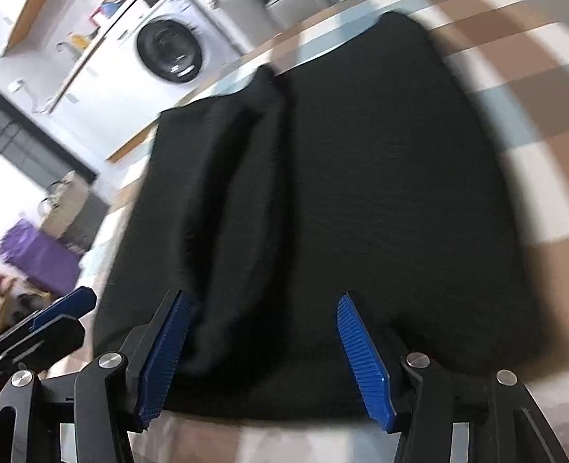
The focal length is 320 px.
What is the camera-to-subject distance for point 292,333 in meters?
0.172

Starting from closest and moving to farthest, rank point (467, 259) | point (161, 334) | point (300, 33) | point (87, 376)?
point (87, 376) → point (161, 334) → point (467, 259) → point (300, 33)

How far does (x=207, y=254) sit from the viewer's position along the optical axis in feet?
0.761

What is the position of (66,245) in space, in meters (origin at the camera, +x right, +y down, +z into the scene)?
(-1.354, 0.096, 1.652)

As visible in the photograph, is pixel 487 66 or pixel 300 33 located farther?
pixel 300 33

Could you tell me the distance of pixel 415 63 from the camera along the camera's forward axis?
0.729 feet

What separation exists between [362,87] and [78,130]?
372.9 cm

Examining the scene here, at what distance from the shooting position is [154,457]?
0.185 meters

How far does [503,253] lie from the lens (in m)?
0.130

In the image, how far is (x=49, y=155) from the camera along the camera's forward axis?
109.67 inches

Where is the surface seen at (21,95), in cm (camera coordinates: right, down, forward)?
(-297.6, -153.4, 245.0)

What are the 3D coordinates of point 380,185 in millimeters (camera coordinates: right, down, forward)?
(59, -28, 189)

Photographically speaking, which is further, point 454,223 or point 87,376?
point 454,223

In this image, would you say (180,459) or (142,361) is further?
(180,459)

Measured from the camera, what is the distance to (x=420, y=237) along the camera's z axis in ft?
0.522

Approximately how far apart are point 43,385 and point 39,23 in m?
4.212

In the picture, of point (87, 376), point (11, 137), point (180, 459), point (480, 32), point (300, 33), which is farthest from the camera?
point (11, 137)

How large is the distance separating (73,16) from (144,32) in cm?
147.8

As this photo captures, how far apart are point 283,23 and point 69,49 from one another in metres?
2.773

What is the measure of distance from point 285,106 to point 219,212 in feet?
0.401

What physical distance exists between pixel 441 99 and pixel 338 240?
12.5cm

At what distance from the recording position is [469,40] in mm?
230

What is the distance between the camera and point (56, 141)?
285.4 centimetres
